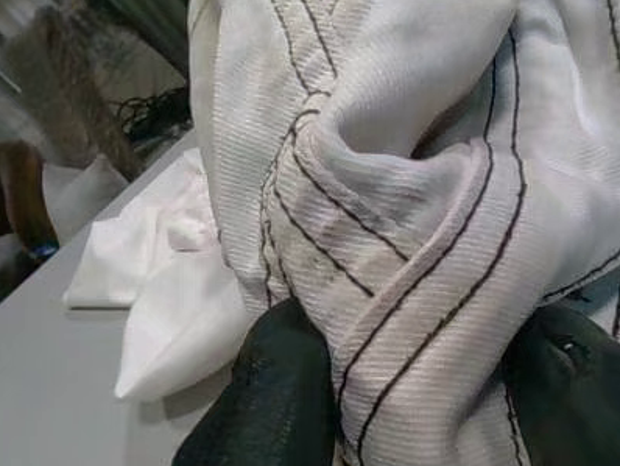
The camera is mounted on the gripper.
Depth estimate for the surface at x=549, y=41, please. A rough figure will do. I'd estimate 12 centimetres.
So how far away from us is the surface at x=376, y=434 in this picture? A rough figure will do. 8 centimetres or so.
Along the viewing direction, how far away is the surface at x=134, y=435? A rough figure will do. Roughly 29 centimetres from the viewpoint.
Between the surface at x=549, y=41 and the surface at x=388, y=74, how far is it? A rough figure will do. That's roughly 4 centimetres.
